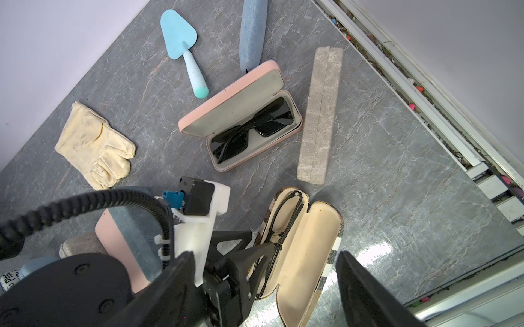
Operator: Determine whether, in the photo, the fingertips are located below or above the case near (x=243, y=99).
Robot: below
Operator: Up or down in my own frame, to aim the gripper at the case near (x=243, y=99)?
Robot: up
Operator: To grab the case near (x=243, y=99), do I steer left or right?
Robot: left
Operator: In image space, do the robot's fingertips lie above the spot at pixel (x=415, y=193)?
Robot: no
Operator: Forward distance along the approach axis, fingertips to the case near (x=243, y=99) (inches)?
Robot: 8.2
